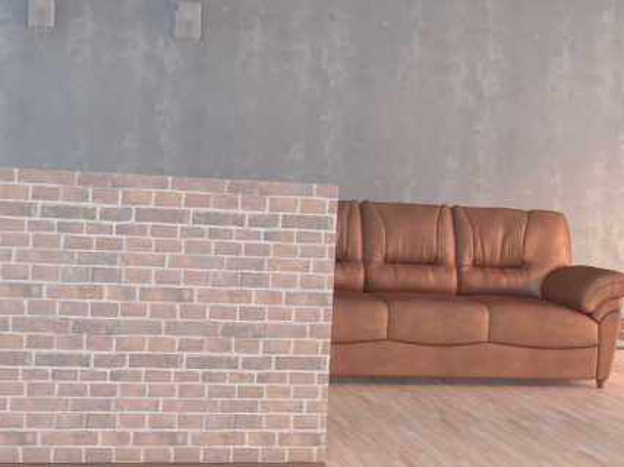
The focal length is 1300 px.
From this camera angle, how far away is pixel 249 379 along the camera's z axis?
15.7ft

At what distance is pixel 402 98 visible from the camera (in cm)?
858

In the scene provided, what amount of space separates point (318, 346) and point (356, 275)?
8.49ft

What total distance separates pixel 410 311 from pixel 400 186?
1893 millimetres

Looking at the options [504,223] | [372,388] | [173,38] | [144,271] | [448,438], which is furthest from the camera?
[173,38]

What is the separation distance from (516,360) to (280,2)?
9.57ft

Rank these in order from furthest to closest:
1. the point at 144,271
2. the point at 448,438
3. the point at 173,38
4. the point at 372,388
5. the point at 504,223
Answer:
the point at 173,38, the point at 504,223, the point at 372,388, the point at 448,438, the point at 144,271

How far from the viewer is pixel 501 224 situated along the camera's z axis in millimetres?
7718

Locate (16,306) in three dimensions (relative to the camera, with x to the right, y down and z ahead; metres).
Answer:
(-1.03, 0.26, 4.65)

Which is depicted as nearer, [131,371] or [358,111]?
[131,371]

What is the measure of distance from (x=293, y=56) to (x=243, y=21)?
38 cm

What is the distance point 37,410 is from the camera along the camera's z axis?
4676 millimetres

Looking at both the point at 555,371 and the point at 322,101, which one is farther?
the point at 322,101

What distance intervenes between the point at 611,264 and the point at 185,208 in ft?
16.0

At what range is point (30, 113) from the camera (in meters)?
8.19

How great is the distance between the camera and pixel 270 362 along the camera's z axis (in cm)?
481

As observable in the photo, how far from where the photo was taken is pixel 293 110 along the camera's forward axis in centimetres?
846

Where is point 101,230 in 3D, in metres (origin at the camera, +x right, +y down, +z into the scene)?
(-0.74, -0.01, 4.68)

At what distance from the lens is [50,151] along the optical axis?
8.22 metres

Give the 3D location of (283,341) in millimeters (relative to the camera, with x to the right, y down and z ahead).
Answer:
(-103, 400, 4814)

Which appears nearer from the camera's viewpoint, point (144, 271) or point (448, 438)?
point (144, 271)

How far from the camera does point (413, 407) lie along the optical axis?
6233mm

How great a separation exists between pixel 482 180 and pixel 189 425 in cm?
437
